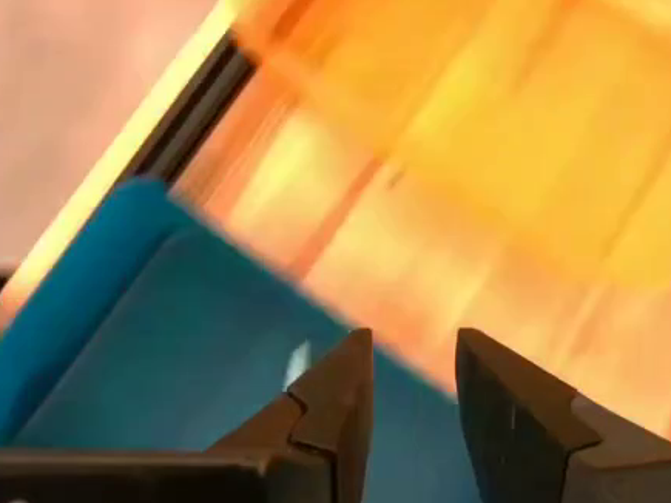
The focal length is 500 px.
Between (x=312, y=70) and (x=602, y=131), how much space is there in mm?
183

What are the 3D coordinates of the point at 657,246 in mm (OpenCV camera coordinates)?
(195, -3, 286)

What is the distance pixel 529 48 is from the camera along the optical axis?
0.307 meters

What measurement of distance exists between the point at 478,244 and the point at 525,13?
152 millimetres

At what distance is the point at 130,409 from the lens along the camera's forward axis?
0.288 meters

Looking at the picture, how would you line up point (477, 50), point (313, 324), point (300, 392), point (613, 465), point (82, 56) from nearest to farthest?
point (613, 465) < point (300, 392) < point (313, 324) < point (477, 50) < point (82, 56)

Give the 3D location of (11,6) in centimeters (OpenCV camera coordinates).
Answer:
(-79.9, -60.6, 131.8)

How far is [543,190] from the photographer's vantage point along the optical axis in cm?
29.4

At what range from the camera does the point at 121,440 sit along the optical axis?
0.939 feet

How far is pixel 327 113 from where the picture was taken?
0.308 m

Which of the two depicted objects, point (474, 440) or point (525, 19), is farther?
point (525, 19)

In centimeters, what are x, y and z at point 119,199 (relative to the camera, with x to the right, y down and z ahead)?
(-9.8, -2.3, 23.6)

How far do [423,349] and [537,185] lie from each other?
12.1cm

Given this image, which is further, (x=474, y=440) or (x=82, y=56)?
(x=82, y=56)

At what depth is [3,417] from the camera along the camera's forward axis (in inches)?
10.66

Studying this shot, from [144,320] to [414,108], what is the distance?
0.202 metres

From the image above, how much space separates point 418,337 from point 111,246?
0.558 ft

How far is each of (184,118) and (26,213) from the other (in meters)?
1.150

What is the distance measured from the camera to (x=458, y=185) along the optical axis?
0.976 feet

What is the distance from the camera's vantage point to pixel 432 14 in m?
0.313

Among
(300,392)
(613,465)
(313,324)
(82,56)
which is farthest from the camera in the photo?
(82,56)

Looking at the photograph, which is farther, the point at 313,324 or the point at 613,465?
the point at 313,324

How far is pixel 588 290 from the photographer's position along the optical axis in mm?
285
